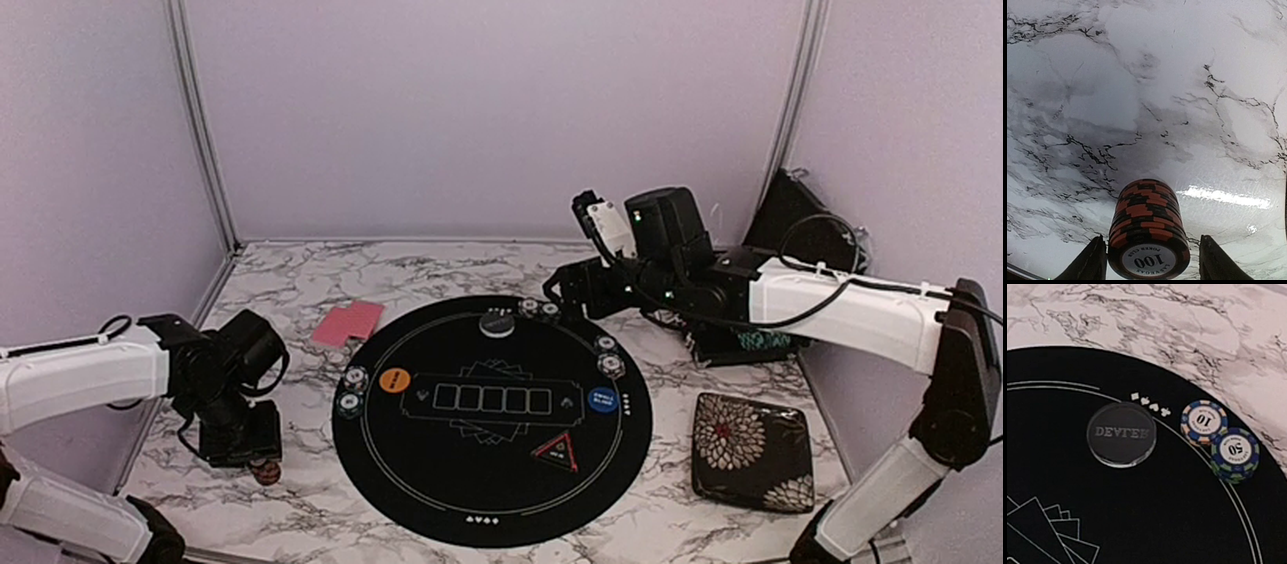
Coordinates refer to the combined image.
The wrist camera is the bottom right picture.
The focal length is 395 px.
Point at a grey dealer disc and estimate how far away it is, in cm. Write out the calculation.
Position in the image: (1119, 433)
Opposite edges: (1086, 435), (1156, 435)
Apparent size = 1156 - 1086 = 70 px
Physical size ≈ 6.0 cm
Depth = focal length * physical size / apparent size = 395 * 6.0 / 70 = 33.9 cm
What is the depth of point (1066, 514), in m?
0.311
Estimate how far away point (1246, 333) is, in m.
0.397
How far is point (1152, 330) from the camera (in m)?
0.410
